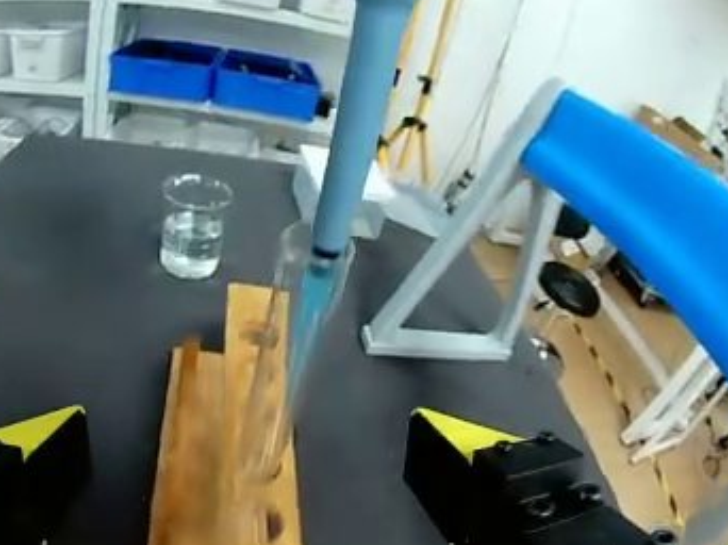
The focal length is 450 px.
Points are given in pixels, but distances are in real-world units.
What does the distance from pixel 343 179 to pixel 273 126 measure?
87.84 inches

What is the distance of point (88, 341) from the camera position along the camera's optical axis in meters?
0.303

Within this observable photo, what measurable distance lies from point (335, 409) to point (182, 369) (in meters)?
0.126

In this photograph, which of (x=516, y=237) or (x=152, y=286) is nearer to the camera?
(x=152, y=286)

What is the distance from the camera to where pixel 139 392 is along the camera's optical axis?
287 mm

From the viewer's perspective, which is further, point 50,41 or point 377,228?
point 50,41

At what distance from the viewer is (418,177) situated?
8.468 ft

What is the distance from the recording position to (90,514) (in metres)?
0.201

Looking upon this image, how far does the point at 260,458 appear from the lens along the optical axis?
6.83 inches

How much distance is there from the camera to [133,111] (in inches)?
73.80

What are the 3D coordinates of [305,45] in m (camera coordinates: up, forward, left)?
(1.149, 2.071, 0.250)

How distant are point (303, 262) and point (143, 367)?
0.252m

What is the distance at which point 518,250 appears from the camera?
2.770m

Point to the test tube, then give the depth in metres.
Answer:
[265,380], 0.147 metres

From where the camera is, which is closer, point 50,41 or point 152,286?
point 152,286

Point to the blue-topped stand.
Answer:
(667, 237)

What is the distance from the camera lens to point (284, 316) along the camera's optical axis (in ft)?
0.428

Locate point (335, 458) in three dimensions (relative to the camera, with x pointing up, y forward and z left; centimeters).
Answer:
(-13.3, 30.3, 1.5)

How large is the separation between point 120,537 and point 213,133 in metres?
1.999
